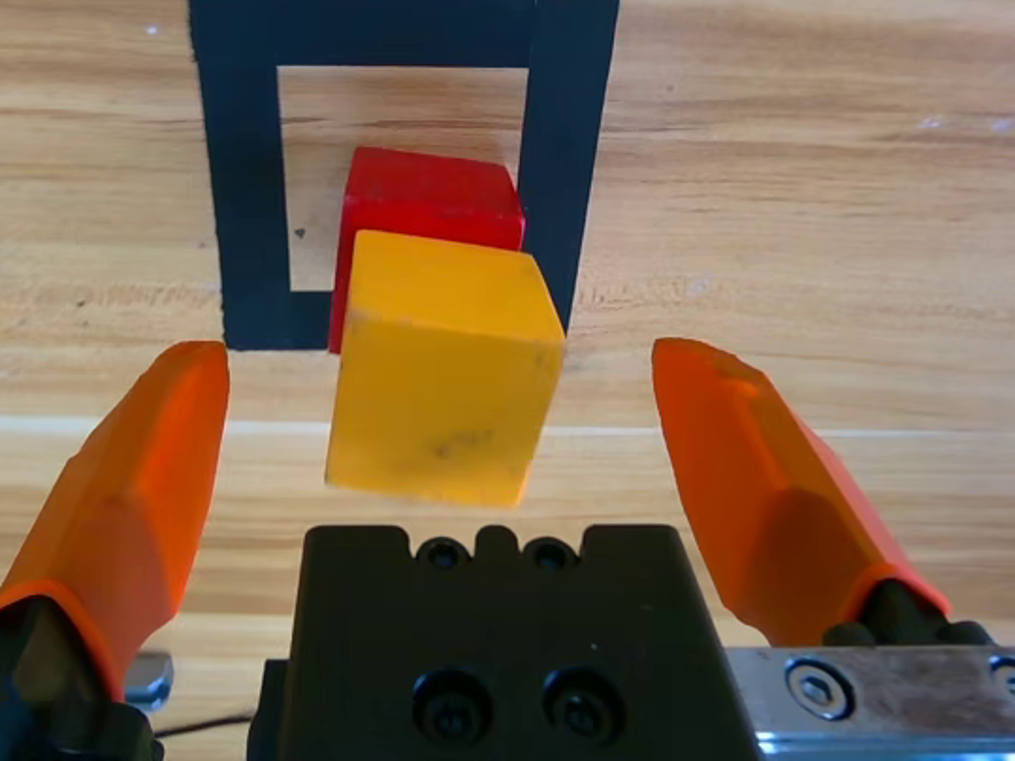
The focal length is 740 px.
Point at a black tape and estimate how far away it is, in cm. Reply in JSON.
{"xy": [255, 21], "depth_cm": 17.7}
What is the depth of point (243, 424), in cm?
23.6
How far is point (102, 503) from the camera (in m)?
0.096
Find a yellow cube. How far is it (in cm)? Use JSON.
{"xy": [452, 347], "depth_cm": 13.0}
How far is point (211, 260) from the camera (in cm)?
20.8
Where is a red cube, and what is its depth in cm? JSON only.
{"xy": [415, 194], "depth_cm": 16.5}
